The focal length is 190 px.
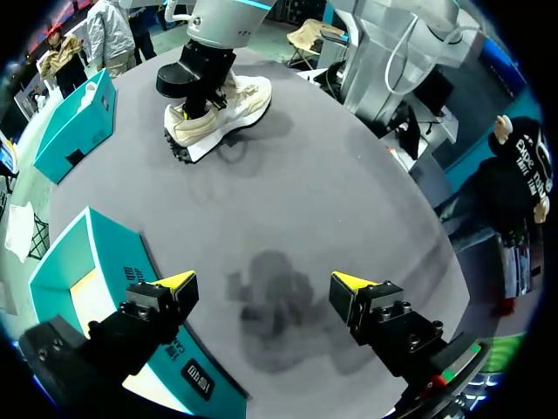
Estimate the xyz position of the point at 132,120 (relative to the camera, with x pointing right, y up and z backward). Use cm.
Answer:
(-41.8, 26.2, -38.3)

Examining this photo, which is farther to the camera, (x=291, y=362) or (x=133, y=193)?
(x=133, y=193)

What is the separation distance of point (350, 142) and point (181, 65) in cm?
39.5

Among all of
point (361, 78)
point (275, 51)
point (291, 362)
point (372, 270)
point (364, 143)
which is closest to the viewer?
point (291, 362)

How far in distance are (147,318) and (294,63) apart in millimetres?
2516

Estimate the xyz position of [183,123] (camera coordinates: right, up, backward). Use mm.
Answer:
(-153, 147, -267)

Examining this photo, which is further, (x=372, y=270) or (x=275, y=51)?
(x=275, y=51)

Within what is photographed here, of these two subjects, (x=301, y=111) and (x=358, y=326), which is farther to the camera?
(x=301, y=111)

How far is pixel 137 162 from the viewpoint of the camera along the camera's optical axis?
33.4cm

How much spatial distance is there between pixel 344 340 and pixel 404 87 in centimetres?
87.4

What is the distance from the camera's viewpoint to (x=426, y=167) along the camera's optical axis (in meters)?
1.270

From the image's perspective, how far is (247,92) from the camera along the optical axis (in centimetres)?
33.2

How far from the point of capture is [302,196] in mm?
336

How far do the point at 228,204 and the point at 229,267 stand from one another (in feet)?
0.355

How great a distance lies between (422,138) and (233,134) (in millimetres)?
1156

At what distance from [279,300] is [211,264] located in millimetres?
123

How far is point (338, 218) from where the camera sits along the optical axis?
0.327 metres

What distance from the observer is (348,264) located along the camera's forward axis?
29.7 centimetres

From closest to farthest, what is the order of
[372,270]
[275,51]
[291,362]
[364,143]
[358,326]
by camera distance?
[358,326] → [291,362] → [372,270] → [364,143] → [275,51]

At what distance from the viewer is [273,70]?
0.505 meters

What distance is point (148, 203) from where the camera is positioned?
0.303 m

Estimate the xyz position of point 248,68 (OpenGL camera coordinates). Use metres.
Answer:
(-0.085, 0.487, -0.501)

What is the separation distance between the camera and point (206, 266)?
0.276 meters
